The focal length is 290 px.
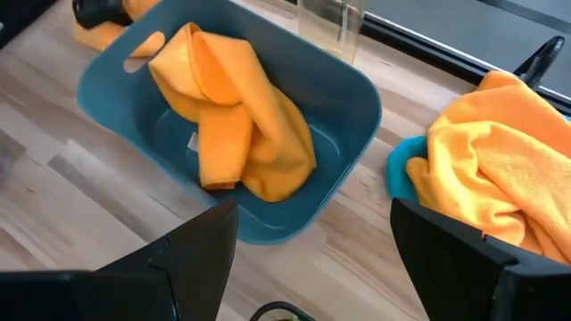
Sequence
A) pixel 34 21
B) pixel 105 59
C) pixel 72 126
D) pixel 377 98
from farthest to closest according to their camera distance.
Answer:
pixel 34 21 → pixel 72 126 → pixel 105 59 → pixel 377 98

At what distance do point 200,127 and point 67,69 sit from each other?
0.911 ft

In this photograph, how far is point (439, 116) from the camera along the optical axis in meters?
0.387

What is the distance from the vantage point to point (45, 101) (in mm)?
435

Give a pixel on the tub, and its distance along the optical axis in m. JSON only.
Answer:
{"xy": [357, 98], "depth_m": 0.295}

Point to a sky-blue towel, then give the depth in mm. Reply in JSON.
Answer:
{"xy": [403, 165], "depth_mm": 349}

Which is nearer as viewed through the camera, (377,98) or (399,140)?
(377,98)

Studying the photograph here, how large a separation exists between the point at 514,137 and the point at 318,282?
278 millimetres

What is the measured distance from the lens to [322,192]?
0.355 meters

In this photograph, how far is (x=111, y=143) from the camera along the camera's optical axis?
1.325 feet

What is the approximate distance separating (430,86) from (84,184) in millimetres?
493

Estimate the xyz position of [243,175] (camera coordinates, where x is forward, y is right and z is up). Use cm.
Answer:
(35.7, -5.9, -1.7)

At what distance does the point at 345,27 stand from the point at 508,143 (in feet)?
0.749

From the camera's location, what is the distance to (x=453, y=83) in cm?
40.3

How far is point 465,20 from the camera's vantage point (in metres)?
1.533

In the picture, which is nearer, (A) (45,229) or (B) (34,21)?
(A) (45,229)

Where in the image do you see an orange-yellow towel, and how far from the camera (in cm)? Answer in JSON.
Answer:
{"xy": [234, 125], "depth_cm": 34.6}

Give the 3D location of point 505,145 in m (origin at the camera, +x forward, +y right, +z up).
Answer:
(0.330, 0.247, 0.018)

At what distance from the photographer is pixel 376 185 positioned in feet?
1.184

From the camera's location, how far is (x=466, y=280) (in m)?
0.068
